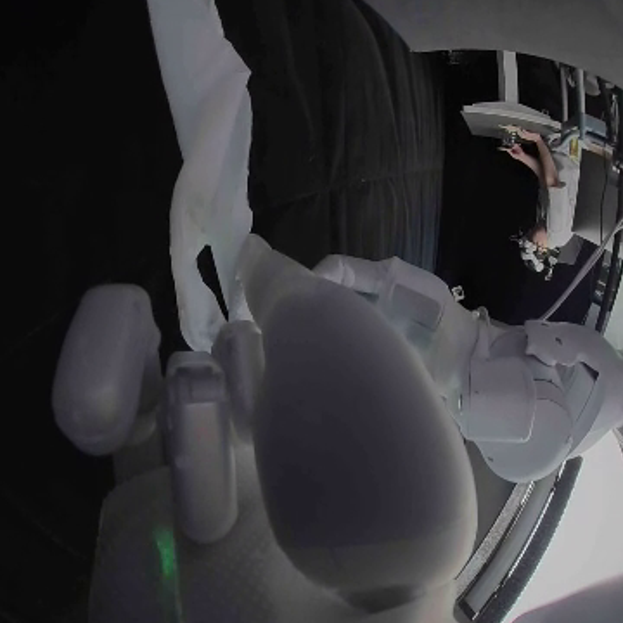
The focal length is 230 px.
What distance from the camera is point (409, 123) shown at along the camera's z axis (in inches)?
46.14

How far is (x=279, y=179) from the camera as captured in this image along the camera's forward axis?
595 millimetres

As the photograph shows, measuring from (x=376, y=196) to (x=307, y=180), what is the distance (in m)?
0.490

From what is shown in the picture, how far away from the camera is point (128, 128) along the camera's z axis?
0.286 m

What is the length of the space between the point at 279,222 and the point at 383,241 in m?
0.737

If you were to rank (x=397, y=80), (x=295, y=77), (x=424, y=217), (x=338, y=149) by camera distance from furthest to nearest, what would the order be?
(x=424, y=217) > (x=397, y=80) > (x=338, y=149) > (x=295, y=77)

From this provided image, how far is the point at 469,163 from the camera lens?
6.127 feet

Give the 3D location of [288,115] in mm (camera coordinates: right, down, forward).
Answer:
(-55, -431, 556)

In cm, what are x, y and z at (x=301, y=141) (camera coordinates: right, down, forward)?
(-2.1, -39.9, 61.8)

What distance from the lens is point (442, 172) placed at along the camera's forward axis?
6.476ft

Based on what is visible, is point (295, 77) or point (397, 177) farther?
point (397, 177)

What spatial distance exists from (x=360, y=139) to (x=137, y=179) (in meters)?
0.809

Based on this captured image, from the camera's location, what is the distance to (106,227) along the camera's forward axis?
303 mm

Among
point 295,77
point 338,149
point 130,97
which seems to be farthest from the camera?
point 338,149

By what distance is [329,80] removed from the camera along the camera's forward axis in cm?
63.4

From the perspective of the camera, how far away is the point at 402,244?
4.685ft

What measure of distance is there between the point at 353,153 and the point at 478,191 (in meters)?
1.933

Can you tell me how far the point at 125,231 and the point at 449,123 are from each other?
263.6 centimetres

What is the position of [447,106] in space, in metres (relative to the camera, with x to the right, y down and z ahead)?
(1.340, -1.596, 1.757)

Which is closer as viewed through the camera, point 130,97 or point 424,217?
point 130,97

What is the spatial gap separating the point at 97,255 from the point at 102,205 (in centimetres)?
7.3

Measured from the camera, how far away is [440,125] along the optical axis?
5.604 ft

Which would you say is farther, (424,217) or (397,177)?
(424,217)
